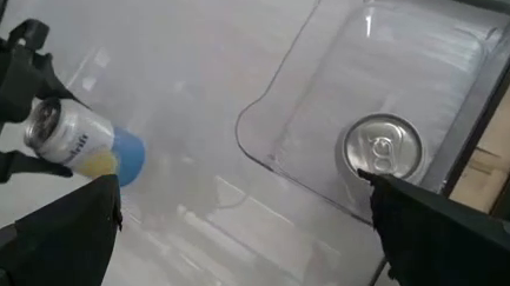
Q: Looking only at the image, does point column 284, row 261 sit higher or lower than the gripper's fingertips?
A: lower
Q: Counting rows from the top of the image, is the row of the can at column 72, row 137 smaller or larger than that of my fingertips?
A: smaller
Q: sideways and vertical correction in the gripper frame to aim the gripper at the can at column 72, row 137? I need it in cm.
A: left by 14.0 centimetres and down by 8.0 centimetres
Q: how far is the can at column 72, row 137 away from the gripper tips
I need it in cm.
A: 28.0 centimetres
